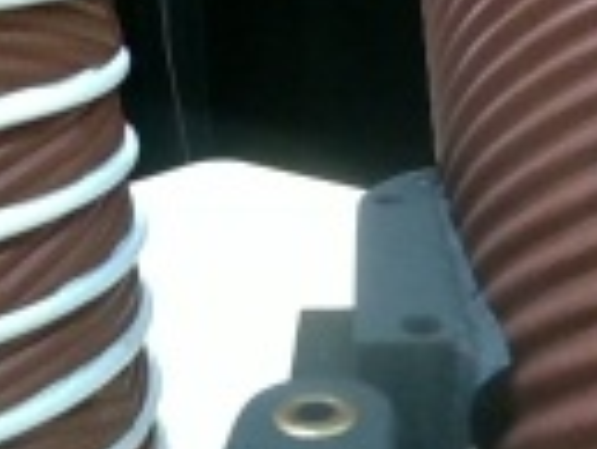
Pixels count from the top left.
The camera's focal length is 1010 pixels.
Input: Tell me how much more distant the spot at pixel (48, 270) is than the spot at pixel (460, 326).
Output: 6.3 centimeters
Input: how far between the spot at pixel (201, 233) and the spot at pixel (48, 270)
Output: 43.2 centimeters
Input: Depth estimate for the spot at pixel (562, 39), please.
Output: 8.8 centimeters
Input: Is the spot at pixel (201, 233) or is the spot at pixel (173, 400) the farther one from the camera?
Output: the spot at pixel (201, 233)
